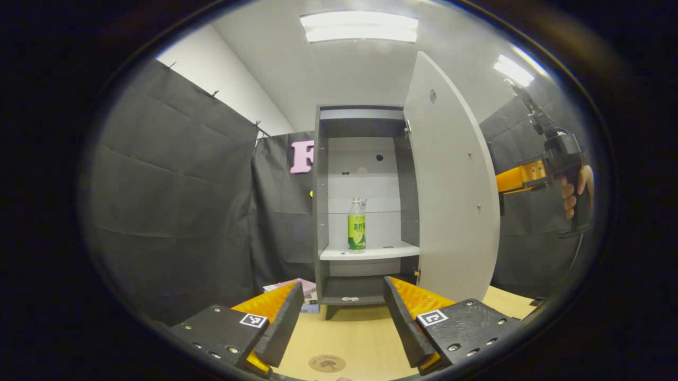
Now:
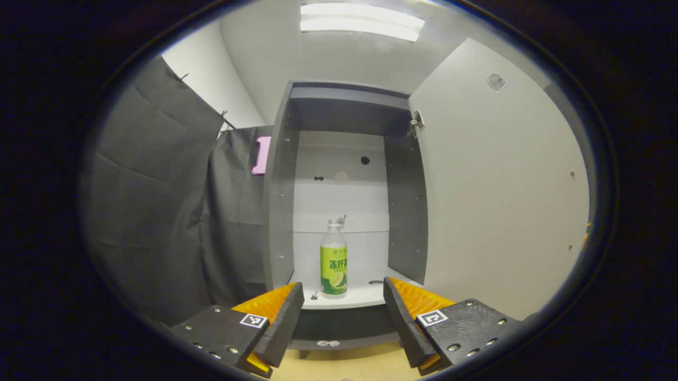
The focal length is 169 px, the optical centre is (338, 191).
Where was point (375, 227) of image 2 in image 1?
[390, 208]
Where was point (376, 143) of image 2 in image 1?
[388, 143]
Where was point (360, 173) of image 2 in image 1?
[376, 168]
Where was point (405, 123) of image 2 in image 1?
[402, 129]
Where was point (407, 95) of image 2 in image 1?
[401, 107]
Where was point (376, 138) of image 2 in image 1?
[388, 139]
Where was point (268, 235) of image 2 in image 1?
[316, 206]
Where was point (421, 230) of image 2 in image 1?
[416, 205]
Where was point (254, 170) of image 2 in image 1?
[292, 170]
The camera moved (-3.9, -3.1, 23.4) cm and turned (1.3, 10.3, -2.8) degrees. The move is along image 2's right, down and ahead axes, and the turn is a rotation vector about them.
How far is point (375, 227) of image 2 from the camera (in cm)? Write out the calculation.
Match in image 1: (390, 208)
Lens distortion: small
Without the rotation = (390, 208) rotated by (-1.3, -10.3, 2.8) degrees = (357, 213)
Disparity in x = 357 - 375 = -18 px
Pixels from centre = 357 - 338 = 19 px
Depth = (focal length · move right - pixels from centre · move ahead) / disparity = (169 · (-3.9) - 19 · 23.4) / (-18) = (-659.1 - 444.6) / (-18) = -1103.7 / (-18) = 61.3 cm
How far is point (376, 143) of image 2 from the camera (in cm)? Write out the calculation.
Match in image 1: (388, 143)
Lens distortion: too large to triangulate
Depth ≈ 70.9 cm
